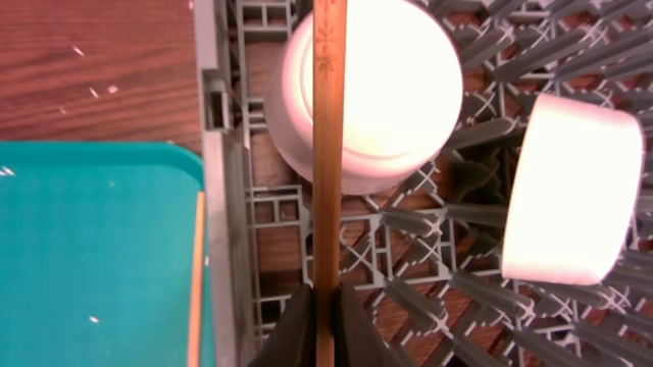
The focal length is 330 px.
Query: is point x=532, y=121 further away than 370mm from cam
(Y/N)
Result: N
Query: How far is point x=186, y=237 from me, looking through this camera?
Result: around 244mm
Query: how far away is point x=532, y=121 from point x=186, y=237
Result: around 234mm
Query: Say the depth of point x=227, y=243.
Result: around 152mm
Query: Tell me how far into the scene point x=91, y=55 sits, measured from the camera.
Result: around 241mm
